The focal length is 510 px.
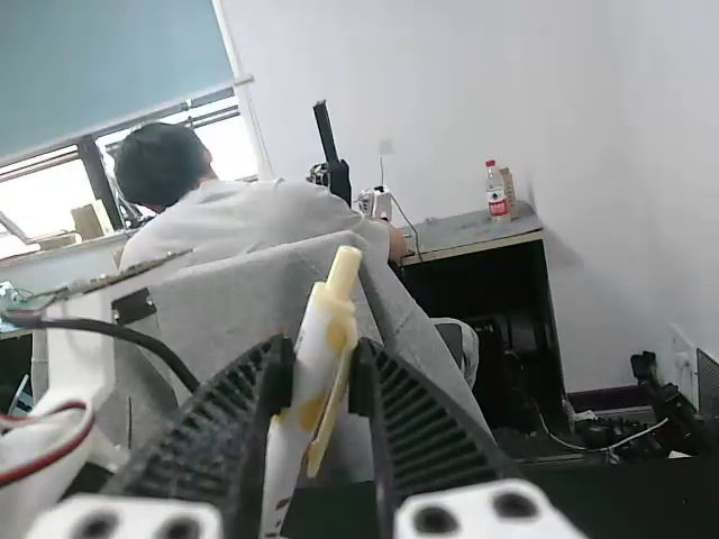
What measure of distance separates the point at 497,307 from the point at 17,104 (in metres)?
2.193

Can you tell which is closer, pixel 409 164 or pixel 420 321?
pixel 420 321

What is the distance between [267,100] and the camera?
196.7 cm

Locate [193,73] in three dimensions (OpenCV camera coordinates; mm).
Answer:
(-690, -777, 2011)

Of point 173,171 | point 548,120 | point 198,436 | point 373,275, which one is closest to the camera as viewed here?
point 198,436

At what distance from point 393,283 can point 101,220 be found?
2049mm

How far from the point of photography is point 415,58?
5.884ft

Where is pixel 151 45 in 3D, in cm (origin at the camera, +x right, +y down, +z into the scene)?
(-86.3, -89.3, 202.0)

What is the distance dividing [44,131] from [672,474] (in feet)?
8.371

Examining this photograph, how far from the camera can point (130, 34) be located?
202.3cm

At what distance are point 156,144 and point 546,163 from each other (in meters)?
1.217

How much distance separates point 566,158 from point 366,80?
0.759 m

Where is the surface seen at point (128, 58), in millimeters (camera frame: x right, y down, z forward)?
(-968, -853, 2053)

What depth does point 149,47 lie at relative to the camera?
6.634ft

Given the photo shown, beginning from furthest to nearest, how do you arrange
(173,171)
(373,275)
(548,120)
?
(548,120) > (173,171) > (373,275)

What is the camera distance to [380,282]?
59.9cm

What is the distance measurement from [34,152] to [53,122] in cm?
17.9

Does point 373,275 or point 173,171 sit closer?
point 373,275

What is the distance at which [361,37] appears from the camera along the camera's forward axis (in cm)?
182.0

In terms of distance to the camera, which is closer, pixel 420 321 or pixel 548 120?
pixel 420 321

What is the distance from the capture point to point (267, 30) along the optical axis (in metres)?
1.892

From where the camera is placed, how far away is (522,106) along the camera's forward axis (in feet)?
5.568

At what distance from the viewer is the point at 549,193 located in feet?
5.526
